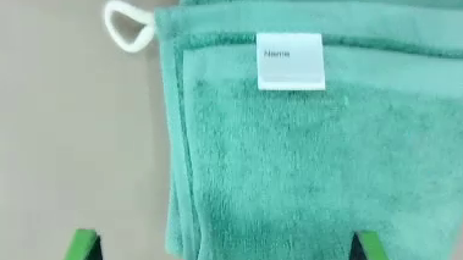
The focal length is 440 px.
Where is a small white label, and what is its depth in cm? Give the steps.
Pixel: (290, 59)
Edges: (257, 61), (323, 61)
Apparent size = 323 - 257 = 66 px
Physical size ≈ 3.2 cm
Depth = focal length × physical size / apparent size = 440 × 3.2 / 66 = 21.3 cm
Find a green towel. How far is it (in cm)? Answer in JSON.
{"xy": [282, 172], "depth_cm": 23.5}
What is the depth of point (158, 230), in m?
0.281
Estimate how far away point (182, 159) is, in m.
0.239
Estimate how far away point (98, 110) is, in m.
0.252
